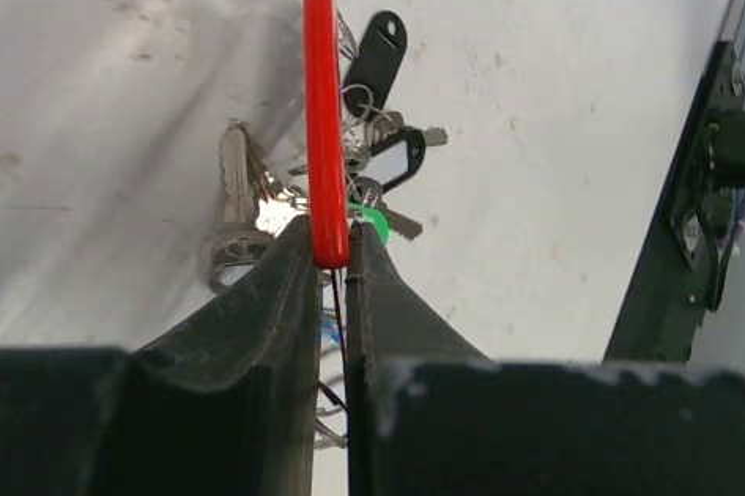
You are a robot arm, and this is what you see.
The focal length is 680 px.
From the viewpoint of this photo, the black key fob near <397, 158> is 9.9 in away.
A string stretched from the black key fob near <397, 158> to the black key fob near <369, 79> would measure 1.4 in.
